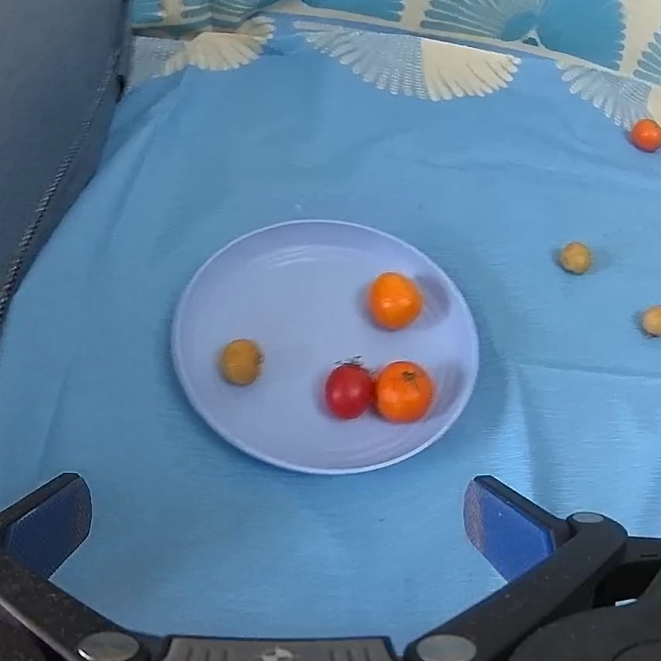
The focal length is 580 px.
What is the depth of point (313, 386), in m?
0.363
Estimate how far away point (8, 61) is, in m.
0.374
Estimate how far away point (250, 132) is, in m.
0.506
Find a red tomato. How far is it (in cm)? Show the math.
Location: (348, 390)
Opposite edges: (349, 363), (349, 420)
Span in pixels = 420 - 363 = 57 px
True span: about 3.4 cm
Distance from the camera = focal length * true span / span in pixels = 580 * 3.4 / 57 = 34.6 cm
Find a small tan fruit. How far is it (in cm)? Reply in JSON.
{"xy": [242, 361], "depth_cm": 35.2}
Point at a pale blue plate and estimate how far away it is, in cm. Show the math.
Location: (283, 289)
Opposite edges: (171, 347), (479, 347)
Span in pixels = 479 - 171 = 308 px
True span: about 19.8 cm
Distance from the camera = focal length * true span / span in pixels = 580 * 19.8 / 308 = 37.3 cm
